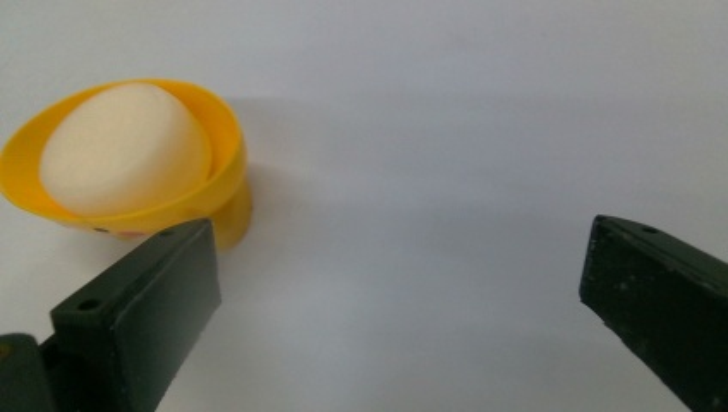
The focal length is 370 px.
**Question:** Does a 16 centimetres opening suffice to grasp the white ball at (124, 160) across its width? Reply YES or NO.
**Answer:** YES

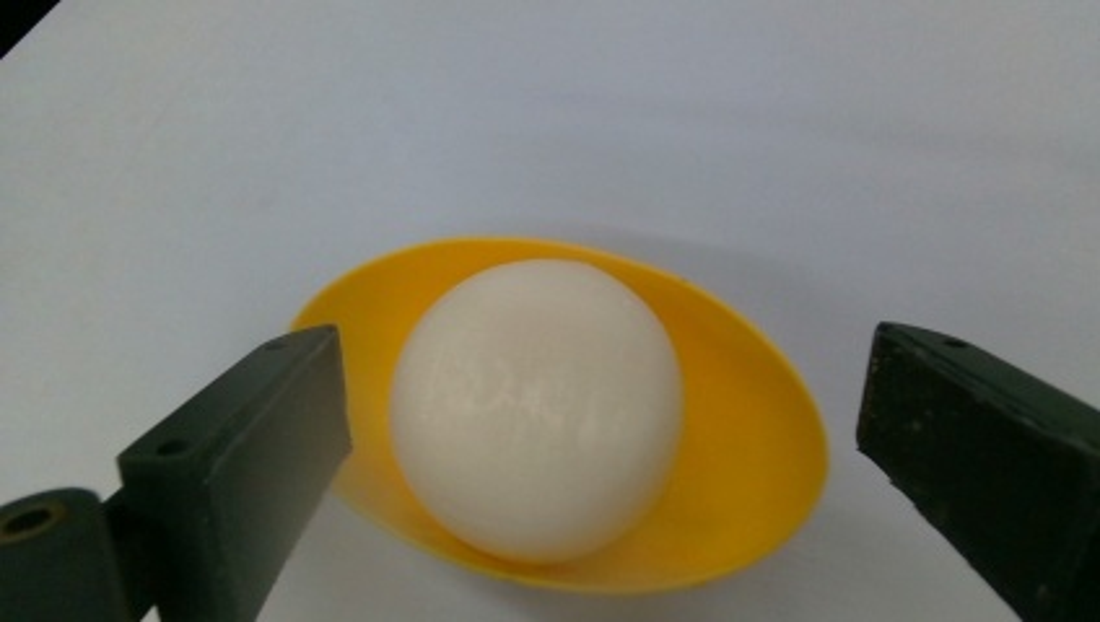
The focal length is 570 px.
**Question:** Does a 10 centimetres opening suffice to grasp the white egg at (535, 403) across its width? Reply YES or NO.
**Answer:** YES

